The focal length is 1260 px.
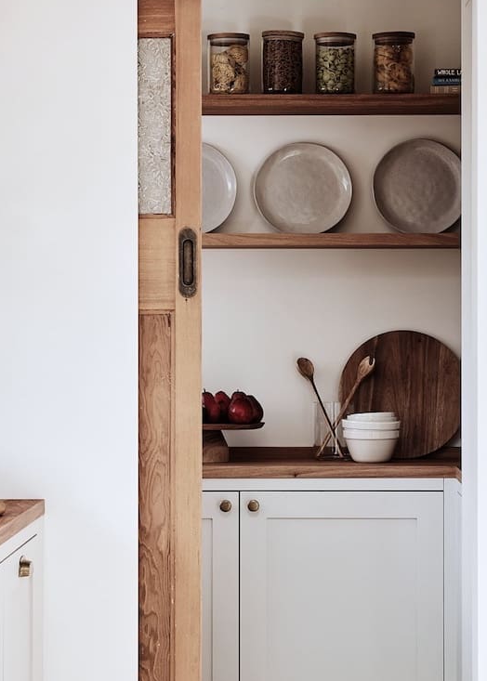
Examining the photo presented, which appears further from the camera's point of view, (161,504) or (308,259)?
(308,259)

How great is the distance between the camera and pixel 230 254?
386cm

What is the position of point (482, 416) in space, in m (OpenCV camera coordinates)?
(0.52, 0.16, 2.73)

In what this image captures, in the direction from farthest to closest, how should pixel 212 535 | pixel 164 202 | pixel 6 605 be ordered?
pixel 212 535 > pixel 164 202 > pixel 6 605

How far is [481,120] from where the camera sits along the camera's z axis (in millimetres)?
2715

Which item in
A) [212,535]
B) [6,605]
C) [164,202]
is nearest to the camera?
[6,605]

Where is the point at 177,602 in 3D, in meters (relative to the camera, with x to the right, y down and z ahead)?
(-0.14, 0.58, 2.78)

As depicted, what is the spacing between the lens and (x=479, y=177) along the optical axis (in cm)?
272

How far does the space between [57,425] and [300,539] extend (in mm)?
929

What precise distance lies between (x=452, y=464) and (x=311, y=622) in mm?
594

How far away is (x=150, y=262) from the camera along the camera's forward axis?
278cm

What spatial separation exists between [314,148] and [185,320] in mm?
1197

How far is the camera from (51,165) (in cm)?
274

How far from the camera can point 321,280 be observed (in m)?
3.85

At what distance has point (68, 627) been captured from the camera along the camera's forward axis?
2.75 m

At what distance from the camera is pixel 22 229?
2744 mm

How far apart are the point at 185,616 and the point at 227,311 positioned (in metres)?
1.30

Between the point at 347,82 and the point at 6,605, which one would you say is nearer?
the point at 6,605

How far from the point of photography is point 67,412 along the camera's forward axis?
2.75 meters

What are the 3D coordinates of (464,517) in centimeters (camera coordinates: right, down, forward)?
(51, 41, 290)

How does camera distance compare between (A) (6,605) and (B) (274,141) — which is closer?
(A) (6,605)

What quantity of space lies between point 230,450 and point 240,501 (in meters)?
0.40

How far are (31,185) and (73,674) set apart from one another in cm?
106
